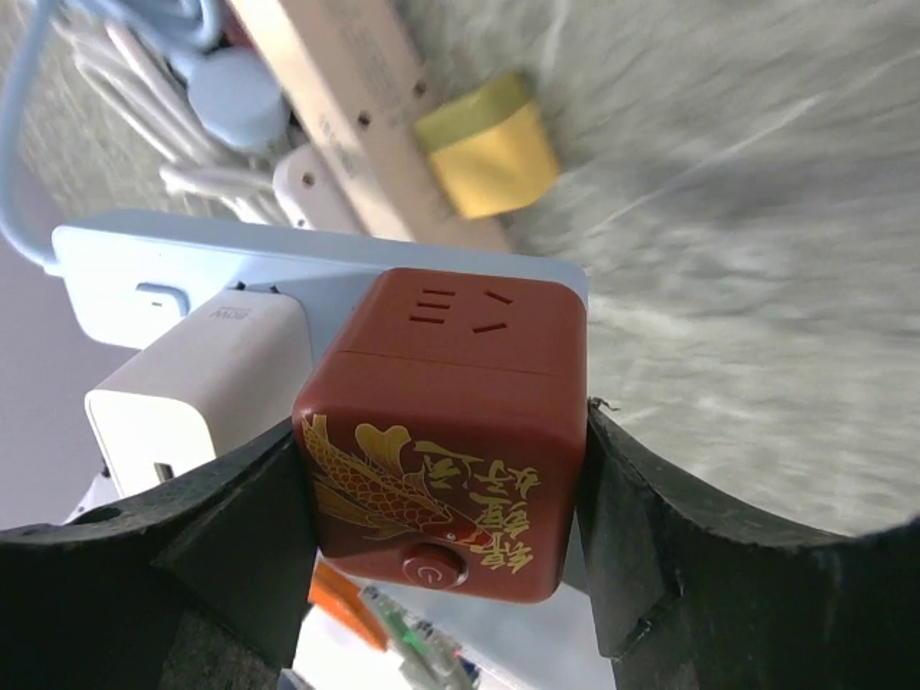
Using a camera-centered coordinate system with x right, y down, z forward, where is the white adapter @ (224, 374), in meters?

(-0.058, 0.008, 0.133)

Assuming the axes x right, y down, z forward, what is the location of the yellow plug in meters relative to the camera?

(0.004, -0.071, 0.201)

